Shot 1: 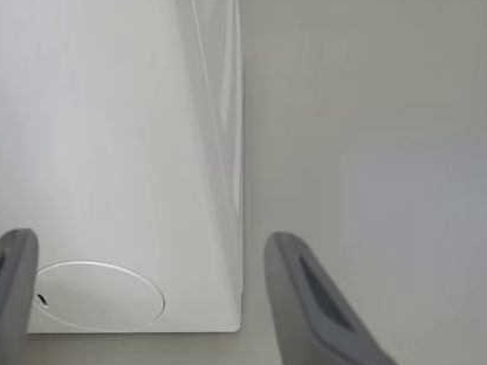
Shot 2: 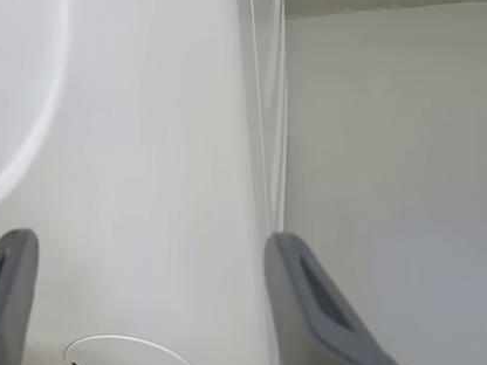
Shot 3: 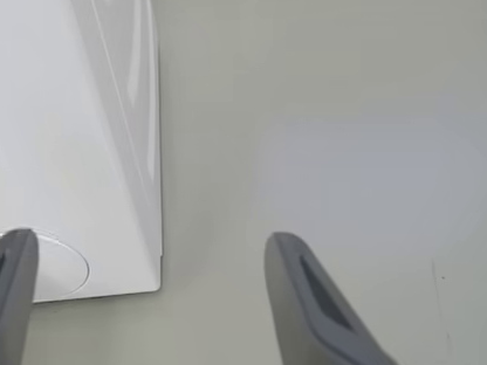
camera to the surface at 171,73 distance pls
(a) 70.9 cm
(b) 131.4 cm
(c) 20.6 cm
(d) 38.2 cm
a
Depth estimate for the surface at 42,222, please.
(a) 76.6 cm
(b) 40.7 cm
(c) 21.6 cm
b
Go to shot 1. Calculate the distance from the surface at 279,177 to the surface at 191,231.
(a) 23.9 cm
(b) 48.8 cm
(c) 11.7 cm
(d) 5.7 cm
a
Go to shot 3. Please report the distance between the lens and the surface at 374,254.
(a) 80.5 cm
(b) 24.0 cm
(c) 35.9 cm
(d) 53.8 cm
d
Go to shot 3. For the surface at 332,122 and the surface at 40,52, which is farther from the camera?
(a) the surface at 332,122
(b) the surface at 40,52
a
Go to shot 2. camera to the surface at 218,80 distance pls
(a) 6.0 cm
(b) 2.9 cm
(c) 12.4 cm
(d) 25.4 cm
d
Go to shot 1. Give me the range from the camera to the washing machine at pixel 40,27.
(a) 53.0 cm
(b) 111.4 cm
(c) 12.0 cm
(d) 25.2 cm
d
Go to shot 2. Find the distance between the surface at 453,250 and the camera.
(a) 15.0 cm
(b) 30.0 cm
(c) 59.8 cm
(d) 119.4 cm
c
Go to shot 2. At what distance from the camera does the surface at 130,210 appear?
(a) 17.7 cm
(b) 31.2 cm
b
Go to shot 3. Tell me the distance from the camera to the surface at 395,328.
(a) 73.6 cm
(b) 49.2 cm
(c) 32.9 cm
b
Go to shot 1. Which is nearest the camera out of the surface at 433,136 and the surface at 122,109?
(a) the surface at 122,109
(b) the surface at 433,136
a
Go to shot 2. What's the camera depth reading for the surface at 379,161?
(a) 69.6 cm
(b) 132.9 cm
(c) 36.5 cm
a
